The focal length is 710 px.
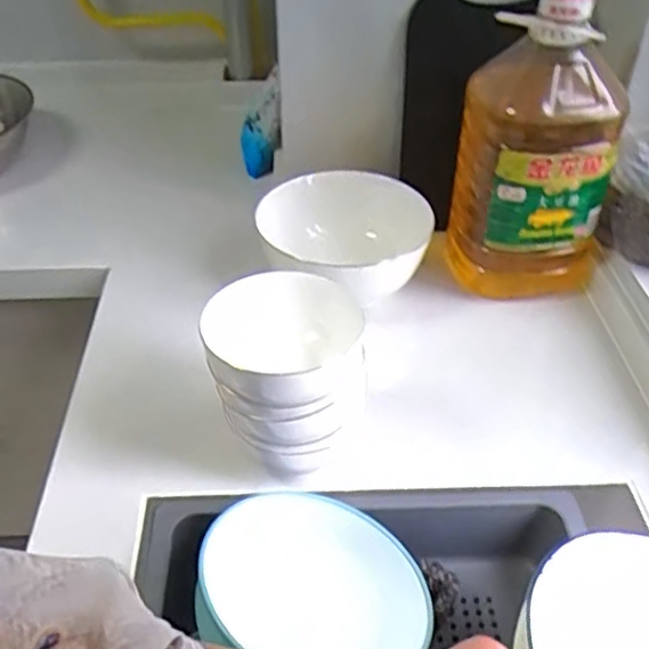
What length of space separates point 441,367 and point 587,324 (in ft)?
0.63

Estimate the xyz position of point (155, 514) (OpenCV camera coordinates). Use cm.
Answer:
(-15.8, 17.8, 65.4)

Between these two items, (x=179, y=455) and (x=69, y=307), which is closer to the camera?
(x=179, y=455)

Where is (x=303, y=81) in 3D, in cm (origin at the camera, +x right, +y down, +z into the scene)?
(-2.8, -33.0, 96.3)

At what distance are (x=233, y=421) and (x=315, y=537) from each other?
0.13 m

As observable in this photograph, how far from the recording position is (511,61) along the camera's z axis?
0.73 m

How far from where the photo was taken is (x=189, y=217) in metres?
1.17

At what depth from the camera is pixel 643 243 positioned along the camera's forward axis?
2.591 feet

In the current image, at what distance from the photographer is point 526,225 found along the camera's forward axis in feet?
2.58

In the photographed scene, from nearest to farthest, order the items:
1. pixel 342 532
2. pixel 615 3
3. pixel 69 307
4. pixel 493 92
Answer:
pixel 342 532 → pixel 493 92 → pixel 615 3 → pixel 69 307

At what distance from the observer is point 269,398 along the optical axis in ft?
1.85

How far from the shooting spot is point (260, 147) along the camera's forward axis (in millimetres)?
1088

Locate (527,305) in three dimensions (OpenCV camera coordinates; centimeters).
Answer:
(25.1, -2.4, 88.3)

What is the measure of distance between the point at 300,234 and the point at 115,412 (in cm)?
32.0

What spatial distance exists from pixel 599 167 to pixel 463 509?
1.263 ft

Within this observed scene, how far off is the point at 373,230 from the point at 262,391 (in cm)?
40.3

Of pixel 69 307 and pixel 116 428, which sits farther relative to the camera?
pixel 69 307

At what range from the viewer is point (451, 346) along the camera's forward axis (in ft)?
2.85

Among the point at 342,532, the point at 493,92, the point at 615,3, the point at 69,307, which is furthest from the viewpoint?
the point at 69,307

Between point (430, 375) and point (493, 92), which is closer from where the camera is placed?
point (493, 92)

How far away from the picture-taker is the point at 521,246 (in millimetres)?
813

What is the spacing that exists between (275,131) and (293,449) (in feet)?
1.89

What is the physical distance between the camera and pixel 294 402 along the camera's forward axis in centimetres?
55.9
